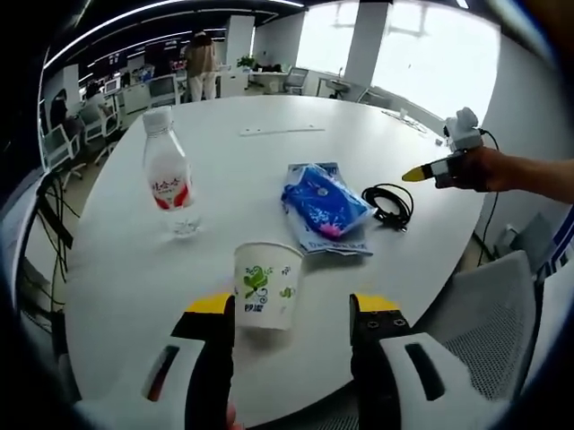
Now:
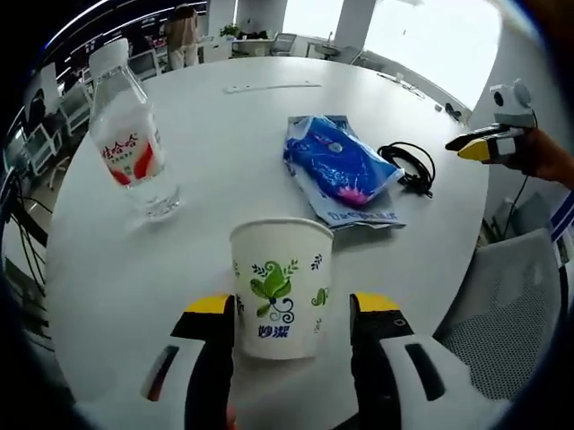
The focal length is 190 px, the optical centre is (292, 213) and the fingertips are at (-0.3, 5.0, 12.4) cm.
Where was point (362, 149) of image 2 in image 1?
[343, 193]
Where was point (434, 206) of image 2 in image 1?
[407, 239]
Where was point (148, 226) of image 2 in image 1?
[175, 241]
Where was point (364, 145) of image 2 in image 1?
[347, 189]
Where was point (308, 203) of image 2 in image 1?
[295, 235]
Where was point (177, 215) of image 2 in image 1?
[197, 236]
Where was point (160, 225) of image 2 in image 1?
[184, 241]
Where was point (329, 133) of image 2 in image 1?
[318, 180]
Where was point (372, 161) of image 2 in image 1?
[349, 203]
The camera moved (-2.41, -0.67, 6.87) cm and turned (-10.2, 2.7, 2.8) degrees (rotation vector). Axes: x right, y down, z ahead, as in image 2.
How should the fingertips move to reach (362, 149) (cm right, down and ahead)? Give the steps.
In image 1: (343, 193)
Lens distortion: too large to triangulate
Depth ≈ 21.1 cm
Right of the camera ≈ 8.6 cm
Down from the camera ≈ -7.9 cm
Offset = (right, down, depth) − fingertips = (8.6, -7.9, 21.1) − (-0.3, 5.0, 12.4) = (8.9, -12.9, 8.7) cm
Would the fingertips close on that exact spot? no
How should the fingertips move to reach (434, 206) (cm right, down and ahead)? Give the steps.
In image 1: (407, 239)
Lens distortion: too large to triangulate
Depth ≈ 23.7 cm
Right of the camera ≈ 22.3 cm
Down from the camera ≈ -1.2 cm
Offset = (right, down, depth) − fingertips = (22.3, -1.2, 23.7) − (-0.3, 5.0, 12.4) = (22.6, -6.2, 11.3) cm
Would the fingertips close on that exact spot? no
